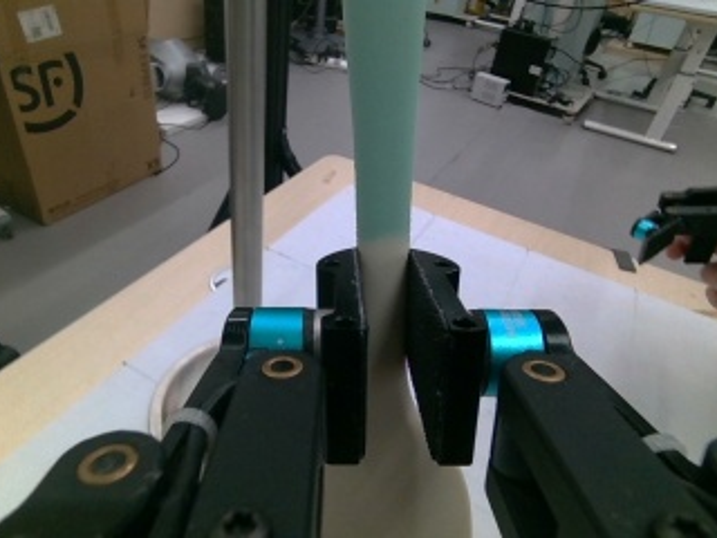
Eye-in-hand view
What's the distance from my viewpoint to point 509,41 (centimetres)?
Point 509,41 sits about 306.2cm away.

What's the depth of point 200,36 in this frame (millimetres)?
I'd say 2998mm.

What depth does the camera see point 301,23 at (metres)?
Close to 3.572m.

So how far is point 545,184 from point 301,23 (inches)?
Roughly 90.3in in a straight line.

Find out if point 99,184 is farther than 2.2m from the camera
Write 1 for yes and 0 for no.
0

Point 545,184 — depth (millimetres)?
It's 2330mm away.

